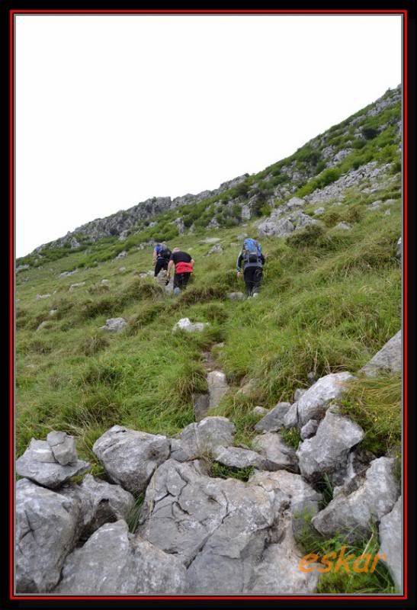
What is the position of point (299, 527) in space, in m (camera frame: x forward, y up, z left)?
(2.95, -2.03, -0.84)

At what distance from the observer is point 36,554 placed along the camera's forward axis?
103 inches

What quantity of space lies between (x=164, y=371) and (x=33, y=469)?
132 inches

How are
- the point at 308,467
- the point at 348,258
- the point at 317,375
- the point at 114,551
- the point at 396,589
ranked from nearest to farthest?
1. the point at 396,589
2. the point at 114,551
3. the point at 308,467
4. the point at 317,375
5. the point at 348,258

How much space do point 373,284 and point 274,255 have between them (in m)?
5.23

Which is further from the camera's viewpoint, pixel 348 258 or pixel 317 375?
pixel 348 258

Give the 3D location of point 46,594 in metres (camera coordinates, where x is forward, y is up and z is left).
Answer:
(2.60, -2.33, 1.31)

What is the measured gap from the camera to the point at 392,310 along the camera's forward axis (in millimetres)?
5605

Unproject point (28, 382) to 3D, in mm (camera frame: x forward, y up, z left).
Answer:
(8031, -1927, 4480)

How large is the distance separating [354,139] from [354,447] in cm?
3149

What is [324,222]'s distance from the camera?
499 inches

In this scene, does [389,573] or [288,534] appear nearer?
[389,573]

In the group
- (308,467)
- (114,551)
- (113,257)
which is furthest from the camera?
(113,257)

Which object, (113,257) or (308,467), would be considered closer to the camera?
(308,467)

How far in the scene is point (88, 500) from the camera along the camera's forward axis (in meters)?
3.24

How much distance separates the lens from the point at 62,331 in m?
12.6

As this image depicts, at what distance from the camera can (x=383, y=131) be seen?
1016 inches

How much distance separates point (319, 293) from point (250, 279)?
329 centimetres

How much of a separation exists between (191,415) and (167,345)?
2754 mm

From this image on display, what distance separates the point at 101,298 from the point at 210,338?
25.1 feet

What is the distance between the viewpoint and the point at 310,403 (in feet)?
12.6

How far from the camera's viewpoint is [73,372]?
24.0 feet

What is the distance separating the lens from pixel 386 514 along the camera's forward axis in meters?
2.66
